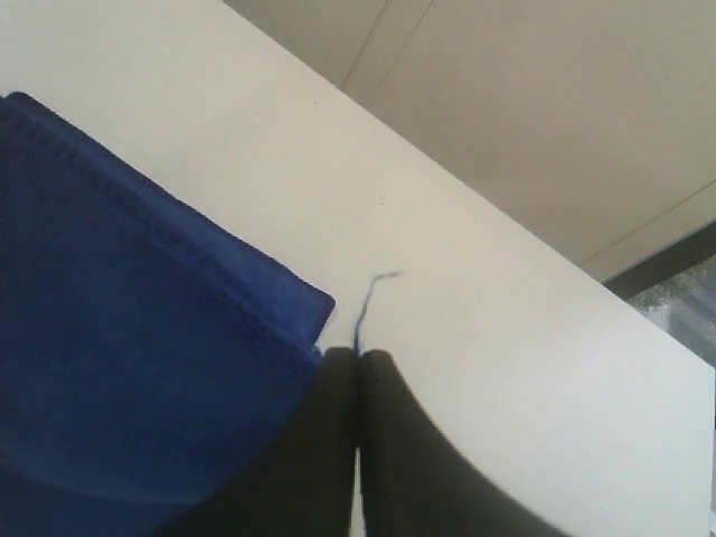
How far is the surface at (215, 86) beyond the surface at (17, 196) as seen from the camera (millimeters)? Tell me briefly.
It's 138mm deeper.
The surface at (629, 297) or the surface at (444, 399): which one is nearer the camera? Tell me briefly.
The surface at (444, 399), by the look of it.
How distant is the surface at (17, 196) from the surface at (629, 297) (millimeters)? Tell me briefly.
About 1090mm, straight-line.
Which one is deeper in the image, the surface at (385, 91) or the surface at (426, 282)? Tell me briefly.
The surface at (385, 91) lies farther out.
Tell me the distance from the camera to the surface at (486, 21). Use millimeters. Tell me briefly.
Roughly 793mm from the viewpoint.
